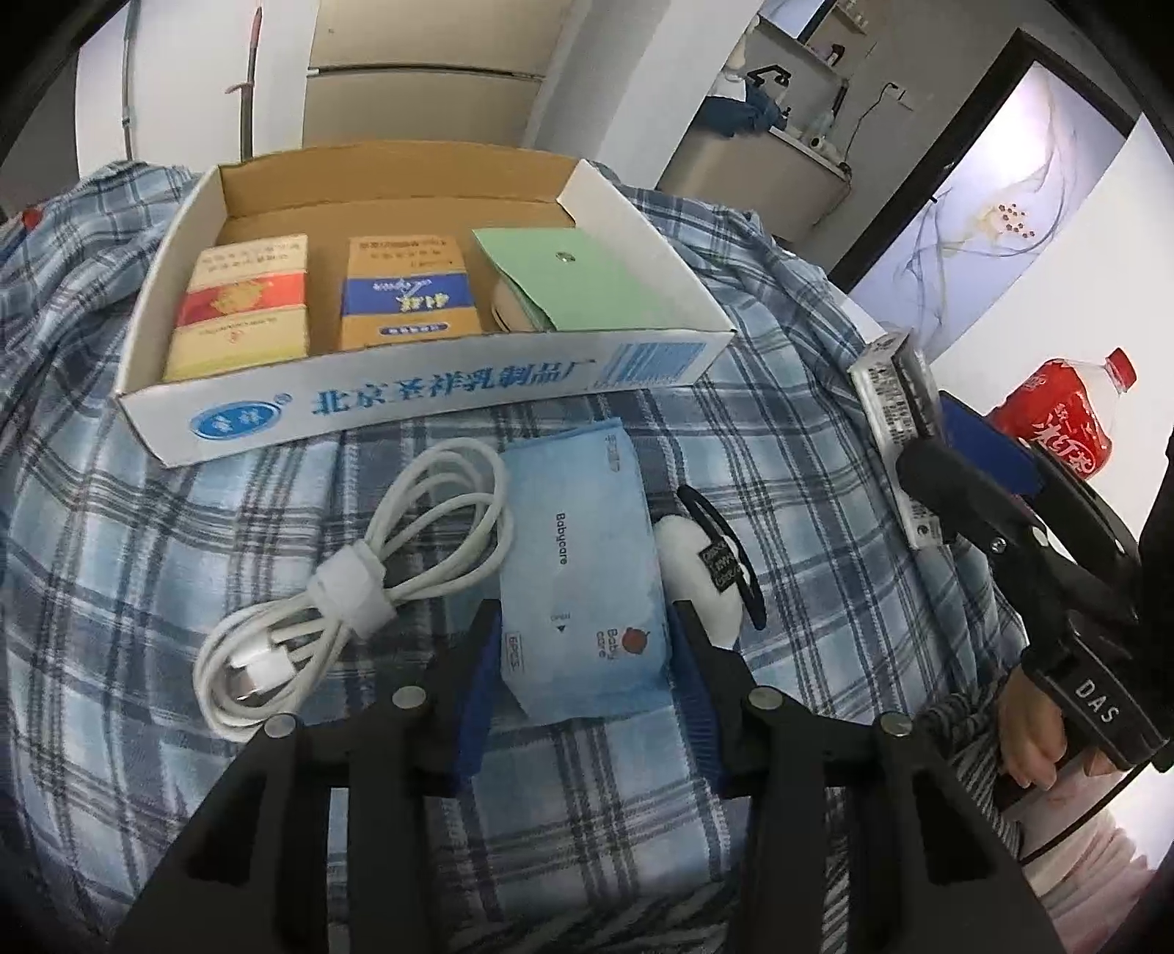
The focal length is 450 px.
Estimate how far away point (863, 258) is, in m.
1.480
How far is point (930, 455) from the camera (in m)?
0.098
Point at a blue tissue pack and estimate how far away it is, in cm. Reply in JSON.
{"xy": [585, 634], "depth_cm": 10.8}
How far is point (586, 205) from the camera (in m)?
0.251
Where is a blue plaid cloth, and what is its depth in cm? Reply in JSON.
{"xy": [588, 833], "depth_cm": 10.6}
